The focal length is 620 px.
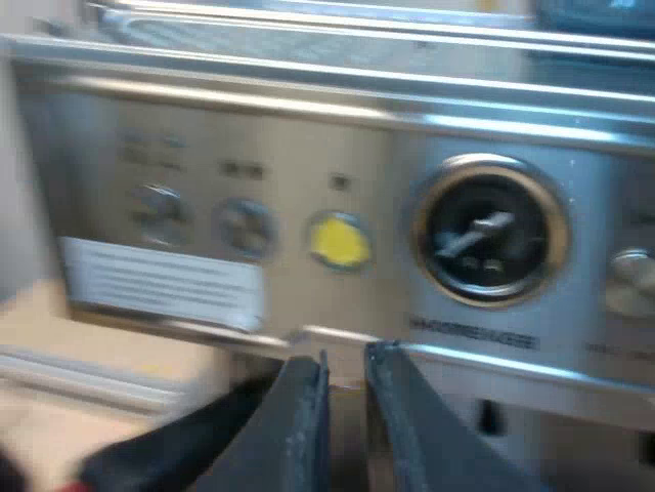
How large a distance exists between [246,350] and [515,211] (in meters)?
0.10

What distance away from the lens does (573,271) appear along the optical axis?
182 mm

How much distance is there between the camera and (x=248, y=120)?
0.19 meters

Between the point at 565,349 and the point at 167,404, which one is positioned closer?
the point at 565,349

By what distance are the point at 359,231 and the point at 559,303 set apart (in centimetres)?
6.3

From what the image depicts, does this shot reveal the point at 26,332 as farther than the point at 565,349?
Yes

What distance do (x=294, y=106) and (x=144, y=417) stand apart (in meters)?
0.41

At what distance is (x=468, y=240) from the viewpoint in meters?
0.18

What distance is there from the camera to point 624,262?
0.18m

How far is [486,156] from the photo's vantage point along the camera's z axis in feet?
0.57

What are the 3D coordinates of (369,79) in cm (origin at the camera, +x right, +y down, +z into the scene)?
(0.9, -4.9, 17.4)

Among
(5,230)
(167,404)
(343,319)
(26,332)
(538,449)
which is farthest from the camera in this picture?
(5,230)

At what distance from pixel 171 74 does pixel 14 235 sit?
3.551ft

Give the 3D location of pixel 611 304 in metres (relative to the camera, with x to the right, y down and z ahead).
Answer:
(0.080, 0.014, 0.185)

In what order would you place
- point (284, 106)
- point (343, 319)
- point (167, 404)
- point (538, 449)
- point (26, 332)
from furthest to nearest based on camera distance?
point (26, 332) → point (167, 404) → point (538, 449) → point (343, 319) → point (284, 106)

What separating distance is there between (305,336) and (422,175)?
0.07m

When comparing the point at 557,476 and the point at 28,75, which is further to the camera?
the point at 557,476

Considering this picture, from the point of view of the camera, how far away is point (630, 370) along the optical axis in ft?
0.63

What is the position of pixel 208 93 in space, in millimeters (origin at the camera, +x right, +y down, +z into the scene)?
(-38, -49, 188)

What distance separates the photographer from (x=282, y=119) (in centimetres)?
18.5

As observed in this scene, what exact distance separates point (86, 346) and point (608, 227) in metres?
0.56

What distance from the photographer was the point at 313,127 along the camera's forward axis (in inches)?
7.22

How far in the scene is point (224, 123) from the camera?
0.624 feet
